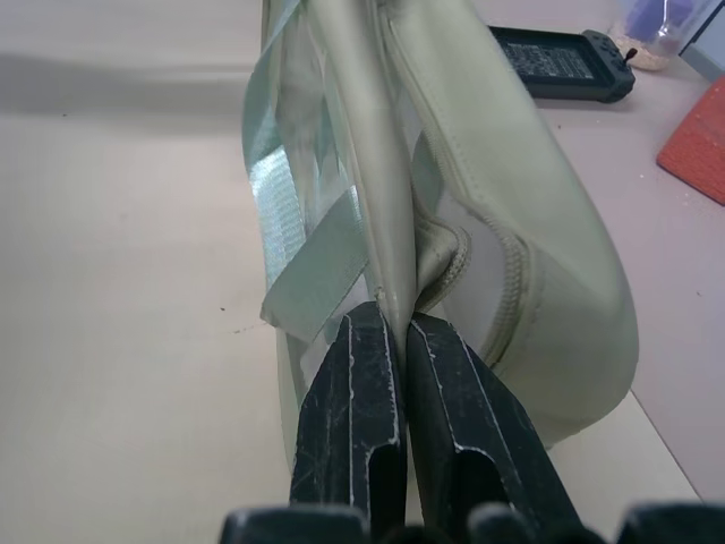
- Determine whether point <114, 273> or point <299, 450> is closer to the camera. Reply in plain English.
- Comparing point <114, 273> and point <299, 450>, the smaller distance from the camera belongs to point <299, 450>.
- Can you tell me whether point <266, 397> or point <545, 283> is closer to the camera? Reply in plain English.
- Weighing point <266, 397> against point <545, 283> for camera distance, the nearer is point <545, 283>.
- If you stretched a string from point <266, 397> straight to point <114, 273>, how long would it be? I need it in cm. Reply in plain English.
- Straight-line distance, point <266, 397> to point <114, 273>: 11.2 cm.
- Tell me the distance between point <142, 207> and point <299, 450>. I need it in cm. Reply in plain English.
- The real-world distance between point <142, 207> and point <299, 450> is approximately 26.1 cm.
